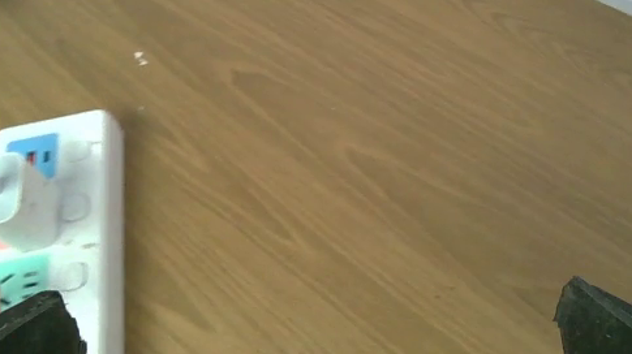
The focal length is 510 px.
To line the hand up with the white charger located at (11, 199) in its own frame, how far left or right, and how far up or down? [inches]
The sideways and vertical offset from the gripper's axis to the white charger located at (11, 199) is 6.3 inches to the left and 2.8 inches down.
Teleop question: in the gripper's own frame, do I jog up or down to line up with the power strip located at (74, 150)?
To aim directly at the power strip located at (74, 150), the end effector must shift, in its own frame, down.
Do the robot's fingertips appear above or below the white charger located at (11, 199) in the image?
The robot's fingertips appear below the white charger located at (11, 199) in the image.
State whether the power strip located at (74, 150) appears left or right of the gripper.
The power strip located at (74, 150) is positioned to the gripper's left.
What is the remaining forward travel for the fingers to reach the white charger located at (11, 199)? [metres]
For the fingertips to be even with the white charger located at (11, 199), the arm must advance 0.152 metres.
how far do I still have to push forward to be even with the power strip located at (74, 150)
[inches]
The approach-axis offset between the TCP and the power strip located at (74, 150) is 8.6 inches.
